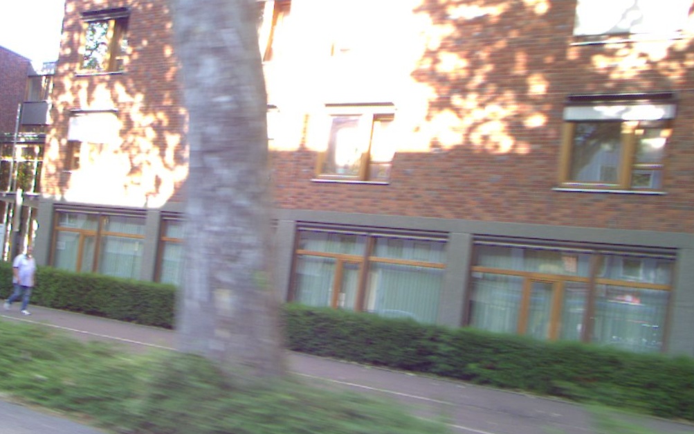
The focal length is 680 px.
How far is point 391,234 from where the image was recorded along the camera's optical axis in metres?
16.9

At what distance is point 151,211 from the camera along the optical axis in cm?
1973

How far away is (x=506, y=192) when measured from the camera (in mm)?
15914

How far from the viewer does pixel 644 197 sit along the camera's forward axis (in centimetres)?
1489

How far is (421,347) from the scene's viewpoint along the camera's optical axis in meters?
14.4

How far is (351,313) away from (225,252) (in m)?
10.5

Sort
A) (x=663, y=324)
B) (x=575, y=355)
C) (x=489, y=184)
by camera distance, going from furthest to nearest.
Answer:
(x=489, y=184), (x=663, y=324), (x=575, y=355)

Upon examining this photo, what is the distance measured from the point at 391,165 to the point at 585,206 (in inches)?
172

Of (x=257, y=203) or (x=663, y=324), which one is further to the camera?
(x=663, y=324)

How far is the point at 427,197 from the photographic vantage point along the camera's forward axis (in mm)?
16607

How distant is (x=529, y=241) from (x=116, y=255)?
1223 centimetres

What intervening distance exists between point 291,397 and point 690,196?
39.6 feet

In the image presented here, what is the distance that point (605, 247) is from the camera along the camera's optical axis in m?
15.0

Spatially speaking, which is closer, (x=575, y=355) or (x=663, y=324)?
(x=575, y=355)

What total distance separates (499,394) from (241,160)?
9248mm

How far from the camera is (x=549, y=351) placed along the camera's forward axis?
1332 cm

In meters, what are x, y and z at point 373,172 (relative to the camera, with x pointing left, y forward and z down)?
(-0.63, 17.80, -1.05)

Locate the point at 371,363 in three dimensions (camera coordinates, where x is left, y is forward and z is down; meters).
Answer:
(-0.49, 14.53, 2.98)

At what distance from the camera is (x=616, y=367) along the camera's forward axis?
42.7 feet

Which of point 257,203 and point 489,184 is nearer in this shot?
point 257,203

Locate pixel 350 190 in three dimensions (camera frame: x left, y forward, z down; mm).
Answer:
(-38, 17350, -632)

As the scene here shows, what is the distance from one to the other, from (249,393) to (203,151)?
186 cm

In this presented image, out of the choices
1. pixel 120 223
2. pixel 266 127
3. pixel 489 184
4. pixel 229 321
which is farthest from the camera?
pixel 120 223
